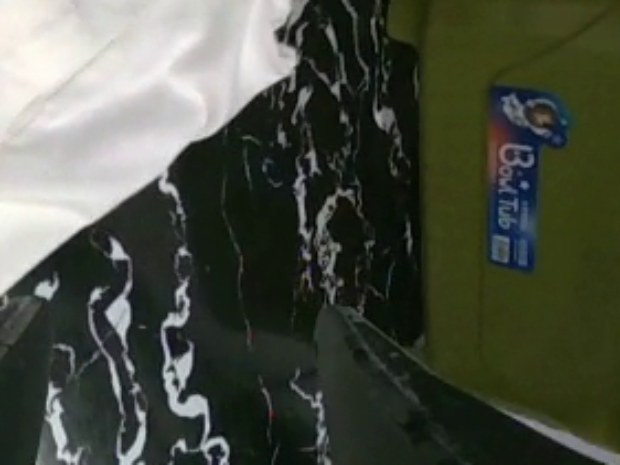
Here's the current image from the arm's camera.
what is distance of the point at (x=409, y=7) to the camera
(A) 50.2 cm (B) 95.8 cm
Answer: A
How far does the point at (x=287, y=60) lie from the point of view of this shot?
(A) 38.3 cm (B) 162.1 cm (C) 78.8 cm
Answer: A
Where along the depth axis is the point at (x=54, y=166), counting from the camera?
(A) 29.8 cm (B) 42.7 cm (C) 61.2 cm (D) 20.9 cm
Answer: A
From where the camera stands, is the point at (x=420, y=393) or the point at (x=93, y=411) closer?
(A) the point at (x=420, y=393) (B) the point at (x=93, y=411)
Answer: A
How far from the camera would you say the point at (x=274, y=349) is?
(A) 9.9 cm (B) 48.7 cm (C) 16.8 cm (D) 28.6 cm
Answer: B
